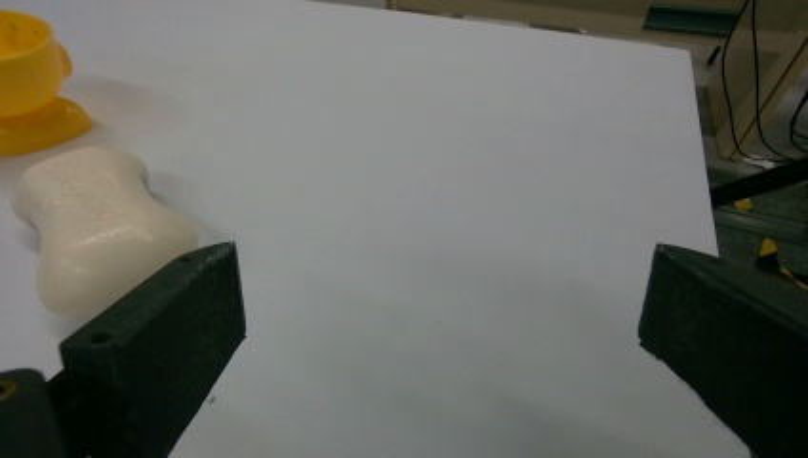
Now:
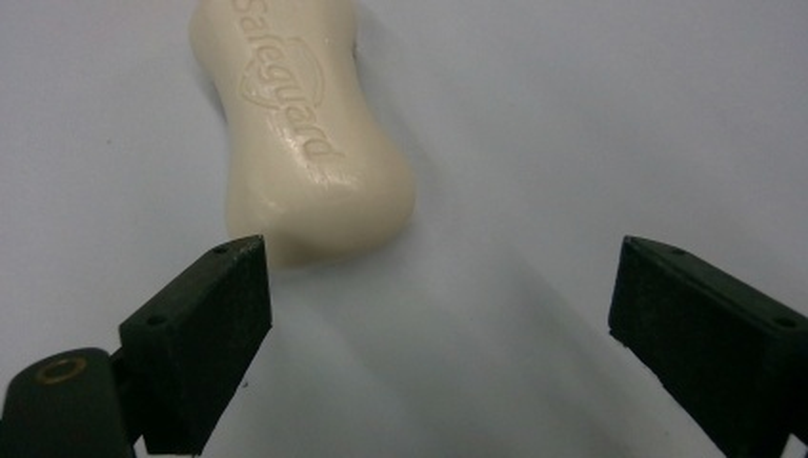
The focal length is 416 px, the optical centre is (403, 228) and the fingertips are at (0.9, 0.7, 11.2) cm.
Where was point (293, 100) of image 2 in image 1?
[88, 199]
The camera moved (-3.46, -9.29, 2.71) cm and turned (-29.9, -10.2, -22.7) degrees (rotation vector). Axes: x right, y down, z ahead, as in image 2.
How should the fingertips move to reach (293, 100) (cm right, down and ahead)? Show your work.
Match in image 1: (88, 199)
Lens distortion: small
Corrected for the turn = (88, 199) rotated by (29.9, 10.2, 22.7) degrees = (210, -163)
Parallax in y = -163 - 100 = -263 px
Pixels from centre = -163 - 228 = -391 px
Depth = (focal length · move down - pixels from centre · move ahead) / parallax = (416 · (-9.29) - (-391) · 2.71) / (-263) = (-3864.64 - (-1059.61)) / (-263) = -2805.03 / (-263) = 10.7 cm
Right of the camera = (x - centre x) · depth / focal length = (293 - 403) · 10.7 / 416 = -2.8 cm
Down from the camera = (y - centre y) · depth / focal length = (100 - 228) · 10.7 / 416 = -3.3 cm
From the fingertips = (right, down, depth) - fingertips = (-2.8, -3.3, 10.7) - (0.9, 0.7, 11.2) = (-3.7, -4.0, -0.5) cm
Between the fingers? no
